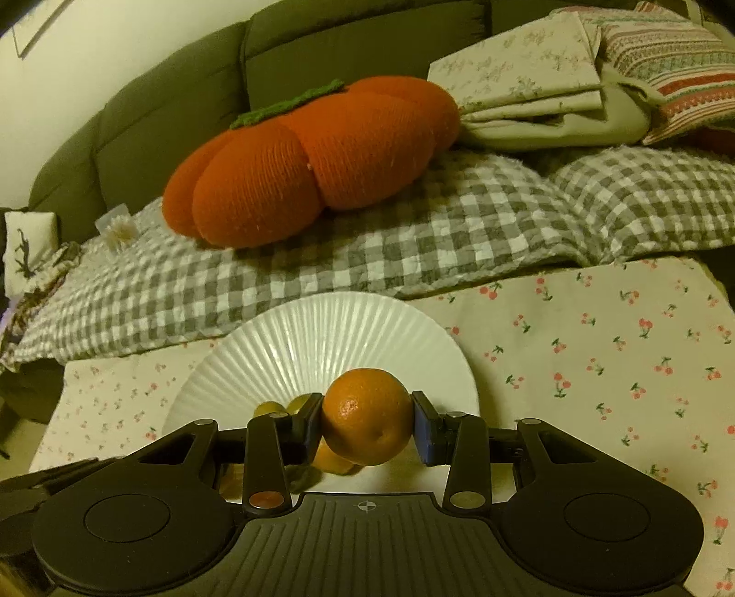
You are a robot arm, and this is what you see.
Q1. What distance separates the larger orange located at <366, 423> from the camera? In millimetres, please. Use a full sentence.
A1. Measured from the camera, the larger orange located at <366, 423> is 113 millimeters away.

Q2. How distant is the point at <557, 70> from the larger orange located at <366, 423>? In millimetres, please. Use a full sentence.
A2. The vector from the larger orange located at <366, 423> to the point at <557, 70> has a length of 461 millimeters.

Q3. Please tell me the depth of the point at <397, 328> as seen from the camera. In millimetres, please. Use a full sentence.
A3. The point at <397, 328> is at a depth of 225 millimeters.

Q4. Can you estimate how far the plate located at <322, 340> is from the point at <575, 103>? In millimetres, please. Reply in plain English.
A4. Straight-line distance, the point at <575, 103> to the plate located at <322, 340>: 392 millimeters.

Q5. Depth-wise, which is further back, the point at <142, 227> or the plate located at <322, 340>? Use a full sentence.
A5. Of the point at <142, 227> and the plate located at <322, 340>, the more distant from the viewpoint is the point at <142, 227>.

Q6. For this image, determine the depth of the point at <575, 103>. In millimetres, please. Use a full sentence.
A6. The estimated depth of the point at <575, 103> from the camera is 292 millimeters.

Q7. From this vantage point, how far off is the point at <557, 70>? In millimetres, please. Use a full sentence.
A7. The camera's distance to the point at <557, 70> comes out to 299 millimeters.

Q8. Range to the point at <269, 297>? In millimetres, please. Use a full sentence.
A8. The range from the camera to the point at <269, 297> is 306 millimeters.

